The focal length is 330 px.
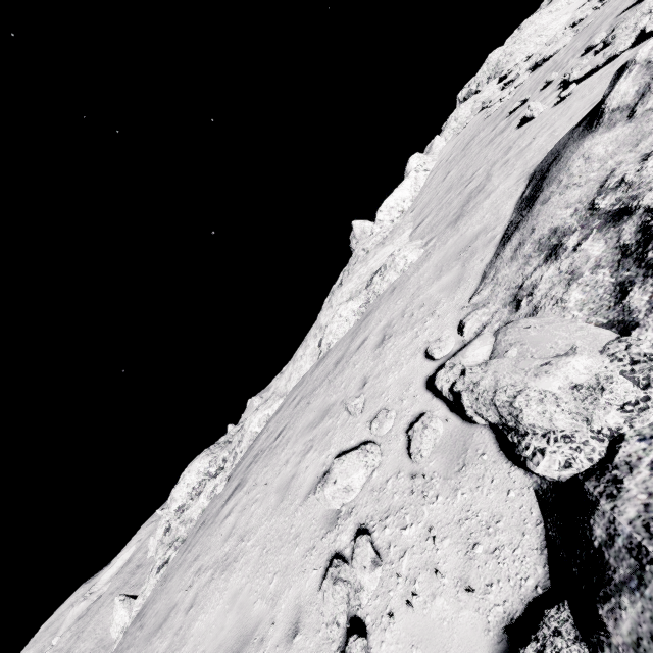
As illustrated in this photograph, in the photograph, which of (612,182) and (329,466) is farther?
(329,466)

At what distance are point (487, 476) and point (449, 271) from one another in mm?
5431

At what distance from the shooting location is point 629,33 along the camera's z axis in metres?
10.2

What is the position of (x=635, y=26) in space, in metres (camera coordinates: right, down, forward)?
(9.58, -9.33, 10.13)

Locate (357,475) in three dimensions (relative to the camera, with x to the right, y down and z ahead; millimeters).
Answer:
(455, 2185, 4773)

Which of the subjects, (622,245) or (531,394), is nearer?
(531,394)

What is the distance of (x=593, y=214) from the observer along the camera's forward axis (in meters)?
4.50

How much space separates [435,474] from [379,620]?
1629 millimetres

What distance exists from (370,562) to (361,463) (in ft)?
4.24

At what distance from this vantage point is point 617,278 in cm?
360

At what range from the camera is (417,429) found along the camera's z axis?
4602mm

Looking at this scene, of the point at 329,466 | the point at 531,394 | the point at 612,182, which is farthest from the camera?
the point at 329,466

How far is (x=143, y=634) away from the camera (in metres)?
7.85

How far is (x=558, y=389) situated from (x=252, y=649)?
5145 millimetres

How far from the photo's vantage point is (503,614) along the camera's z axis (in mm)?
2709

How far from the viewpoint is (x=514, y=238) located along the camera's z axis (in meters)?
6.08

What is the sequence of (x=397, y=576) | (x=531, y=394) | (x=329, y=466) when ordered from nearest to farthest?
(x=531, y=394), (x=397, y=576), (x=329, y=466)

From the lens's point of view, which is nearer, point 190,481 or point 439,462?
point 439,462

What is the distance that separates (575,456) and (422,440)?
1.81 m

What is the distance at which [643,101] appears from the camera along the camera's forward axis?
16.0 ft

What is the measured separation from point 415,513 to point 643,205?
14.6 ft

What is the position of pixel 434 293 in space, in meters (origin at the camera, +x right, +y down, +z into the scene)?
(2.57, -0.79, 7.80)

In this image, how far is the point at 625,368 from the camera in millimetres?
2916
